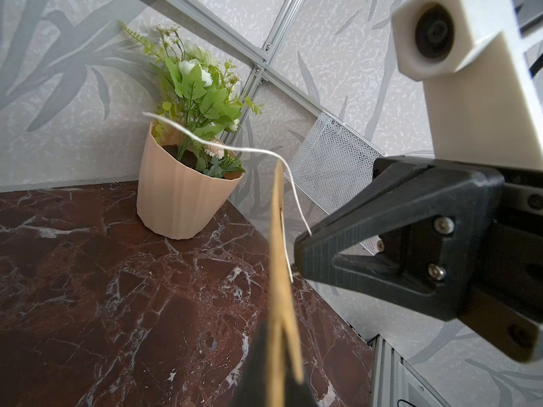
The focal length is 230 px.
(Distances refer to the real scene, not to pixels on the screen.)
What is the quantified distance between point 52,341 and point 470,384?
0.86 metres

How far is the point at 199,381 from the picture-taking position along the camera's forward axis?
13.42 inches

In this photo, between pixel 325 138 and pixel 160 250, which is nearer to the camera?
pixel 160 250

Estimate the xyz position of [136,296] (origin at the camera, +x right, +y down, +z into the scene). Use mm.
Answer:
(-221, 144, 379)

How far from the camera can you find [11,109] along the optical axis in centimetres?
36.4

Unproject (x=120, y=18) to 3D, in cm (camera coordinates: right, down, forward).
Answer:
(-25.8, -29.8, 39.3)

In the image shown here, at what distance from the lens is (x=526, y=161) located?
0.316 feet

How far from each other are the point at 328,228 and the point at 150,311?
384 millimetres

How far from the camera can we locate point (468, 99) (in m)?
0.10

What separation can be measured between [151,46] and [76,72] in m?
0.13

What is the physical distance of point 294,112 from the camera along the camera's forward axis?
681 mm

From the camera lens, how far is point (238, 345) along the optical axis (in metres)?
0.41

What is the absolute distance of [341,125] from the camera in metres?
0.57

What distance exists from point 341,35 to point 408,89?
218mm

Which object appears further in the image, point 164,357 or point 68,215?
point 68,215

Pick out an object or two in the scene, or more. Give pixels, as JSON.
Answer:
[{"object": "white string", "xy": [232, 148]}]

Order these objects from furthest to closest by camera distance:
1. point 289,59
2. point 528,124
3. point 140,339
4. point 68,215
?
point 289,59 → point 68,215 → point 140,339 → point 528,124

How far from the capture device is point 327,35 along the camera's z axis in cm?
60.9
